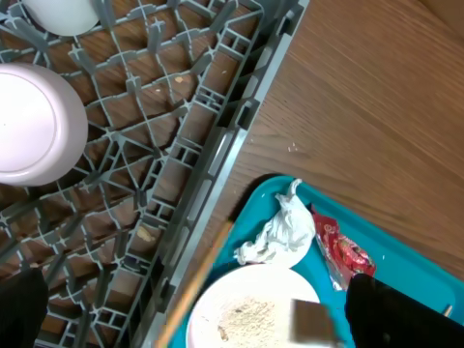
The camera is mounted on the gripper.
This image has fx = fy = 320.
Prompt: If a caption for this image read 'the white cup at (14, 124) is on the left, the wooden chopstick at (195, 281) is on the right', would the caption contain an error?
(A) yes (B) no
Response: (B) no

Prompt: With the camera looking straight north, which compass direction, east or west, leads from the white cup at (14, 124) toward the wooden chopstick at (195, 281)?
(A) west (B) east
Response: (B) east

Prompt: If the rule is 'grab the wooden chopstick at (195, 281) unless it is farther from the camera than the white cup at (14, 124)', should the wooden chopstick at (195, 281) be grabbed?
(A) yes (B) no
Response: (B) no

Prompt: With only the camera's flash as light, would the wooden chopstick at (195, 281) receive less flash light than the white cup at (14, 124)?
(A) no (B) yes
Response: (B) yes

